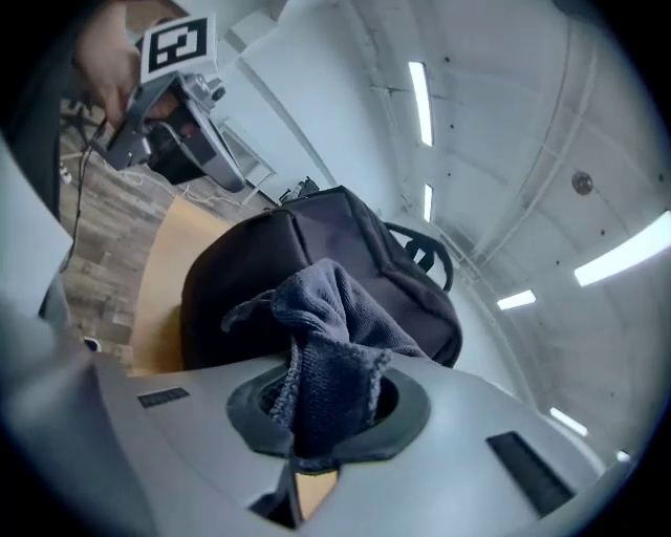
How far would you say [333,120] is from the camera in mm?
2315

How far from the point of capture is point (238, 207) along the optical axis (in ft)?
7.00

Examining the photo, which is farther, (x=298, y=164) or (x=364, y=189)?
(x=364, y=189)

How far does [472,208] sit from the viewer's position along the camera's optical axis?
2.52 m

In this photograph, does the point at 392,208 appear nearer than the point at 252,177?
No

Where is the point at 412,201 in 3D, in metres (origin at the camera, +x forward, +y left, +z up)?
(4.356, -2.432, 1.951)

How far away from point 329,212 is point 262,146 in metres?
3.21

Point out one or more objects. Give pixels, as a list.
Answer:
- backpack [242, 274]
- cloth [326, 336]

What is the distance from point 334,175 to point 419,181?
2.15 metres

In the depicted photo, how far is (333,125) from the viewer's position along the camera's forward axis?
2.40 metres

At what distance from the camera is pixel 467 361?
9.556 feet

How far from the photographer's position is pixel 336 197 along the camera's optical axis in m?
0.23

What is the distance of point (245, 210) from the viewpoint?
2.27 m

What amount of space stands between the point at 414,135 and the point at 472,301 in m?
4.09

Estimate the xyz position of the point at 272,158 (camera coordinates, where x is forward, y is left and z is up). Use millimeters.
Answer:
(2569, 1151, 2027)

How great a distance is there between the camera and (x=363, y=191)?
12.884 ft

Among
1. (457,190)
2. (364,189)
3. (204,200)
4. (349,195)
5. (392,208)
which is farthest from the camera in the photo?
(392,208)

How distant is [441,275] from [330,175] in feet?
12.72
